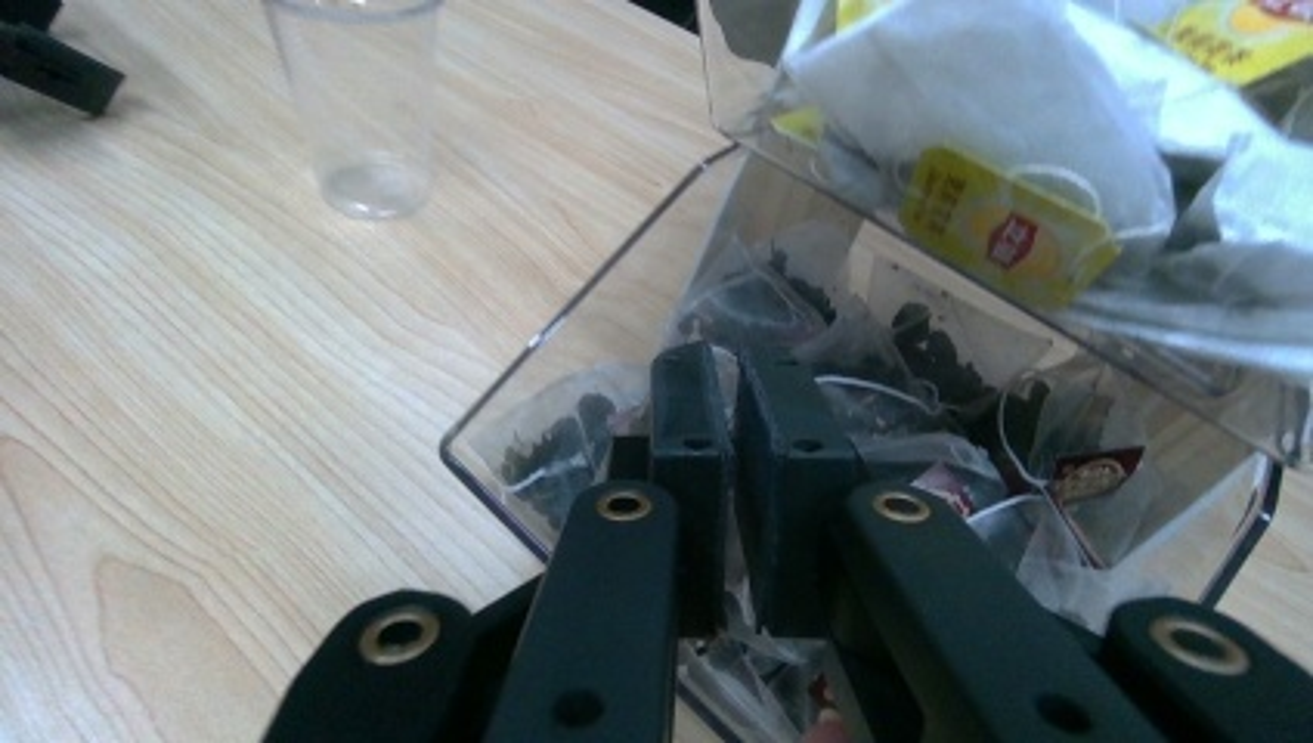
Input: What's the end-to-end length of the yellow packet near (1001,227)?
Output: 3.2 cm.
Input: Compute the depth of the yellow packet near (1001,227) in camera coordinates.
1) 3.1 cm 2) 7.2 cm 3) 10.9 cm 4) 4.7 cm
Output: 3) 10.9 cm
